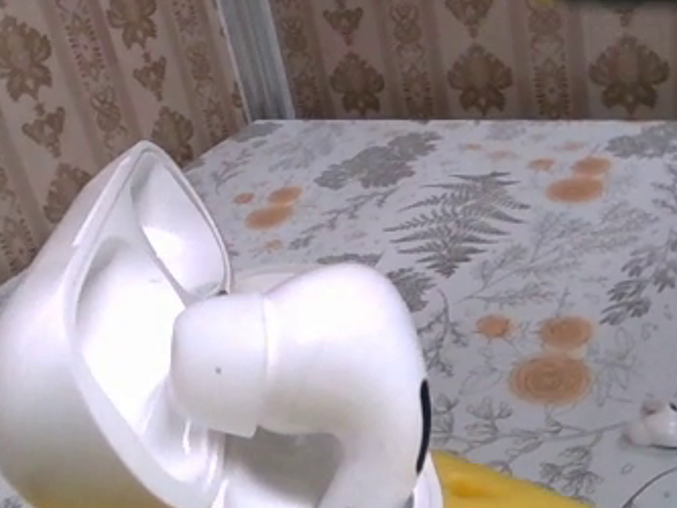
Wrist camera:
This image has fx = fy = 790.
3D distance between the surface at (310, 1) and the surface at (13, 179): 37.0 centimetres
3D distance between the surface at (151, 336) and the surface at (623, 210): 51.5 centimetres
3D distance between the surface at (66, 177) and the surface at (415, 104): 36.5 centimetres
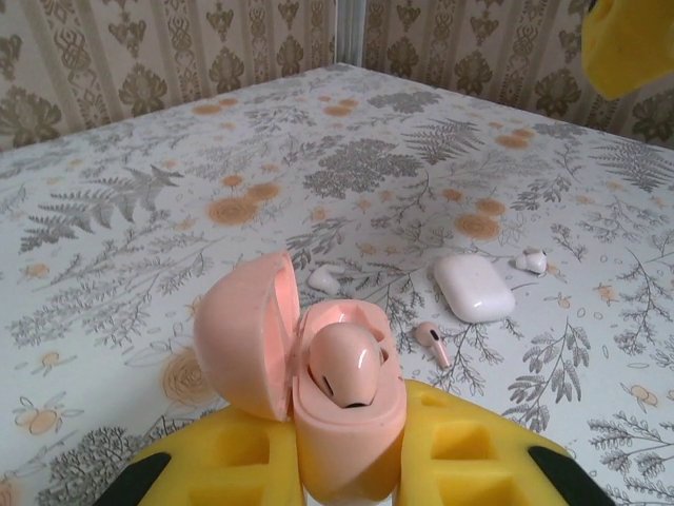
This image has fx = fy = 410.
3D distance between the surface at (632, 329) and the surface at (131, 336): 33.0 centimetres
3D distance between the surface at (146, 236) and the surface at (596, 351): 34.0 centimetres
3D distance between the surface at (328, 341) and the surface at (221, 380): 1.9 centimetres
